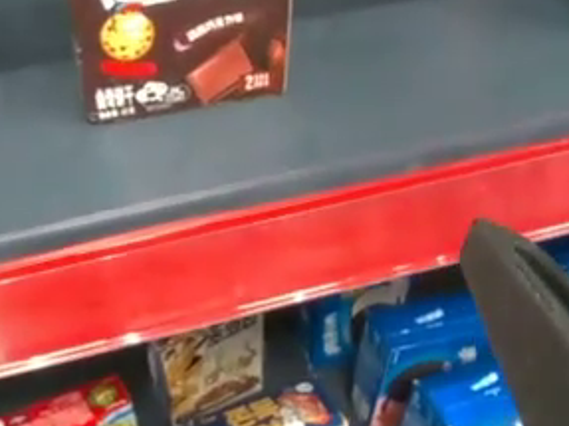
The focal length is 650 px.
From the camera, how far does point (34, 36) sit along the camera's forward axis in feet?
1.19

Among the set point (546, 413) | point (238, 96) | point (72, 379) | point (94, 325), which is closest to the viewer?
point (546, 413)

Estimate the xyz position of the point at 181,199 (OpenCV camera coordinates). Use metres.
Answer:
(-0.042, -0.006, 0.261)

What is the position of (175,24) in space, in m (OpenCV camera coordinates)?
(-0.047, -0.080, 0.279)

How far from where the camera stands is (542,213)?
321 mm

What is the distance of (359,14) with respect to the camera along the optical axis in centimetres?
39.6

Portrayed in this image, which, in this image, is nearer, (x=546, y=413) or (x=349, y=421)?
(x=546, y=413)

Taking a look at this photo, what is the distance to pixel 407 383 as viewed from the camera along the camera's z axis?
61.2cm

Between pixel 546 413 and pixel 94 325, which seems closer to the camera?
pixel 546 413

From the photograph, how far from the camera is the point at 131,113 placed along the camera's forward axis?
0.30 metres

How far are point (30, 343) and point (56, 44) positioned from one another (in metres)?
0.19

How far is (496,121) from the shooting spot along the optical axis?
315 millimetres

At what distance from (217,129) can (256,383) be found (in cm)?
42.6

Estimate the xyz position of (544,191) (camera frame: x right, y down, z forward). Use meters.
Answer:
(0.113, -0.009, 0.317)

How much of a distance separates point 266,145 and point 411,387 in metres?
0.39

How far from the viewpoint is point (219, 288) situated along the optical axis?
0.27m

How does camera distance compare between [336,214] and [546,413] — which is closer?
[546,413]

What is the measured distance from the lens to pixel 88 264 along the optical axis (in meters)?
0.24

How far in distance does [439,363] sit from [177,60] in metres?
0.42

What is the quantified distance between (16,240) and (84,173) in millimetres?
47

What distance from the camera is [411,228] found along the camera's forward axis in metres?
0.30

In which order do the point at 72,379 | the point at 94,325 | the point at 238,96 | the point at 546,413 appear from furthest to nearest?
the point at 72,379, the point at 238,96, the point at 94,325, the point at 546,413

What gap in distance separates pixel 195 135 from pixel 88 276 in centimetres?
8.5
